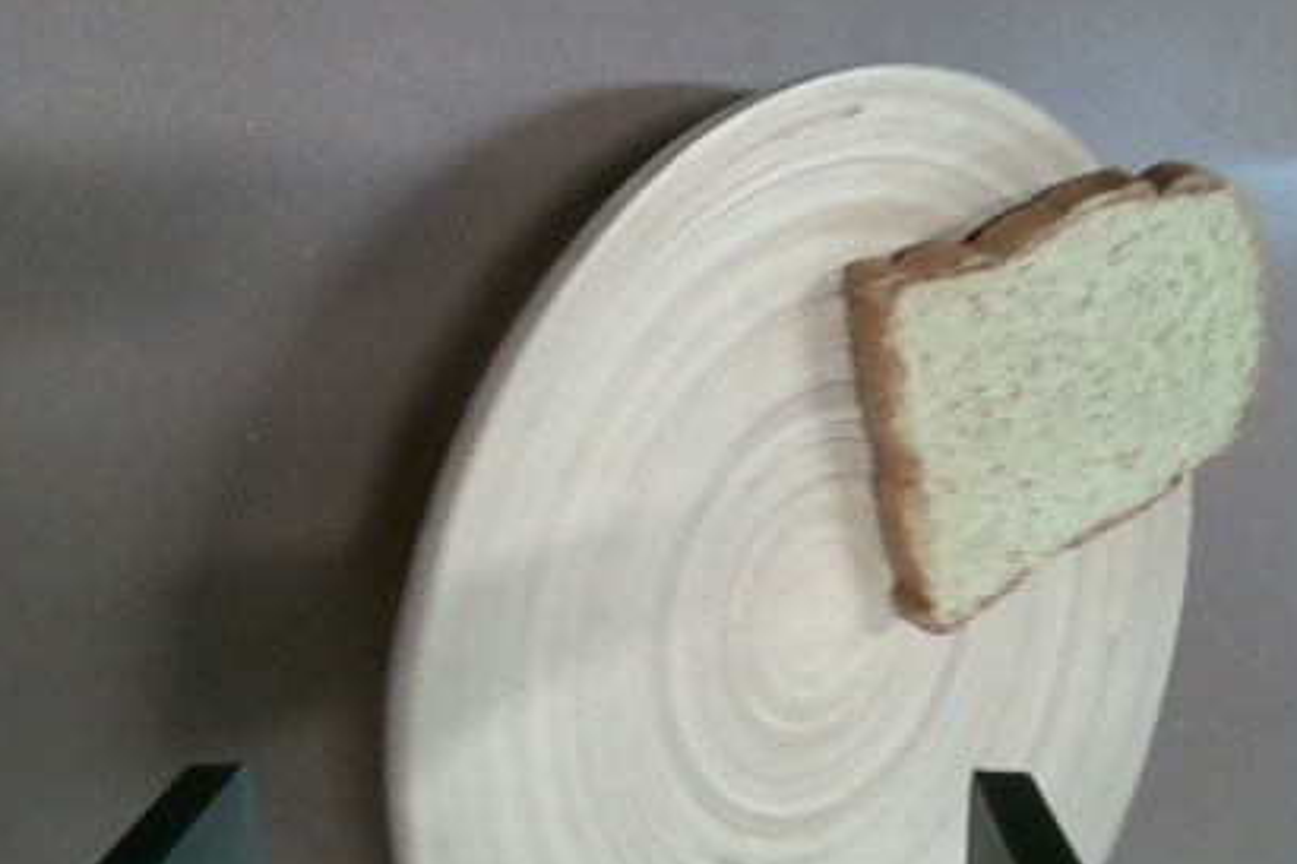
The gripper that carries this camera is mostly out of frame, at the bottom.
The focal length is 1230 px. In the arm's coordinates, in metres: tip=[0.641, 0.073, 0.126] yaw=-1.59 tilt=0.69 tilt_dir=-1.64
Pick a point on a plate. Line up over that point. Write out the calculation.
Plate: at (710, 811)
Going straight down, the gripper lands at: (262, 624)
Gap right in the image ~ 0.114 m
Gap up in the image ~ -0.076 m
Image right, in the arm's axes = (cos(yaw), sin(yaw)) = (cos(-1.59), sin(-1.59)) = (-0.019, -1.000)
Image up, in the arm's axes = (-sin(yaw), cos(yaw)) = (1.000, -0.019)
Move = gap right * image right + gap up * image up = 0.114 * (-0.019, -1.000) + (-0.076) * (1.000, -0.019) = (-0.078, -0.113) m
New position = tip + move = (0.641, 0.073) + (-0.078, -0.113) = (0.563, -0.040) m
Length of the move = sqrt((-0.078)**2 + (-0.113)**2) = 0.137 m
Lined up already (within 0.02 m)? 0.137 >= 0.02, so no
